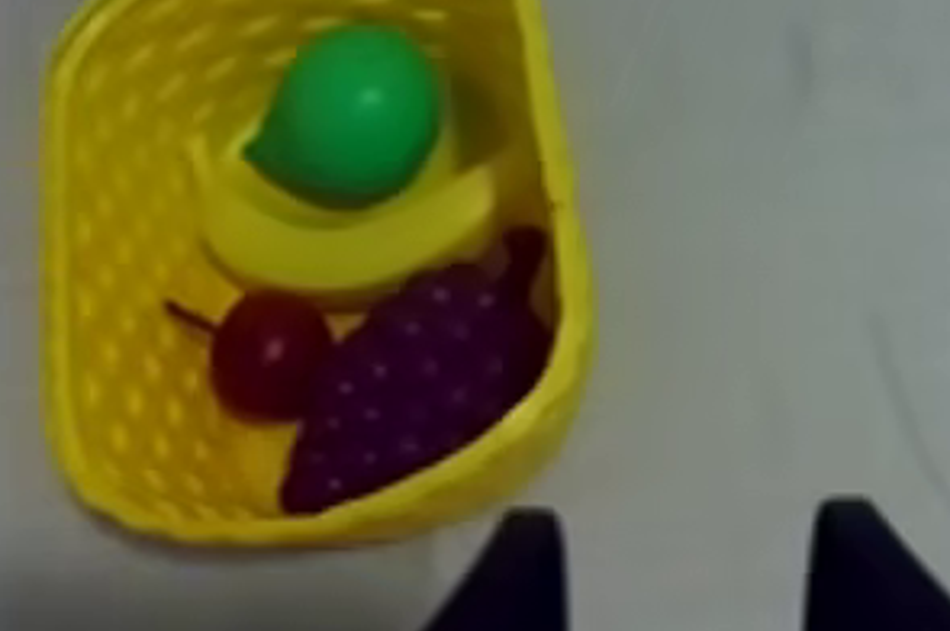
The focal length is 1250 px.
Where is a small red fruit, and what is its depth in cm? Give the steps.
Location: (268, 358)
Edges: (246, 293), (264, 421)
Apparent size = √((264 − 246)² + (421 − 293)²) = 129 px
Actual size ≈ 4.9 cm
Depth = focal length × actual size ÷ apparent size = 1250 × 4.9 ÷ 129 = 47.5 cm
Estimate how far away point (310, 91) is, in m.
0.464
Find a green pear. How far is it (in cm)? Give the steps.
Location: (352, 111)
Edges: (309, 202), (401, 32)
Apparent size = √((401 − 309)² + (202 − 32)²) = 193 px
Actual size ≈ 7.6 cm
Depth = focal length × actual size ÷ apparent size = 1250 × 7.6 ÷ 193 = 49.2 cm
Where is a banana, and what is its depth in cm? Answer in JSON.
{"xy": [355, 226], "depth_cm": 46.4}
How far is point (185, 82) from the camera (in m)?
0.481
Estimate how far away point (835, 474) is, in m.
0.453
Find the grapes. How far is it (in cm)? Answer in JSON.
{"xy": [420, 375], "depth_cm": 42.9}
